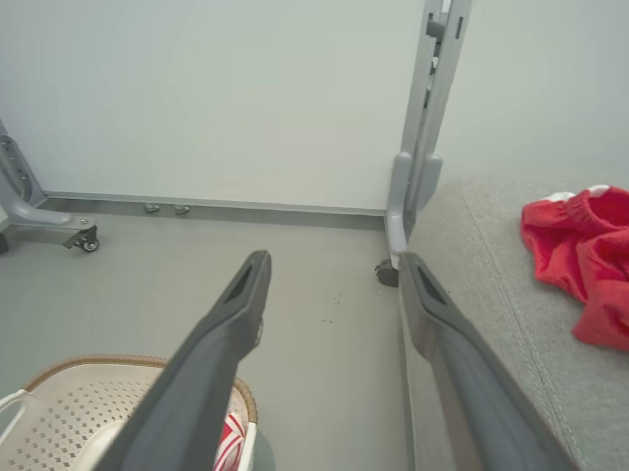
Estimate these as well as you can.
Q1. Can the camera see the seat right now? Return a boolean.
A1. True

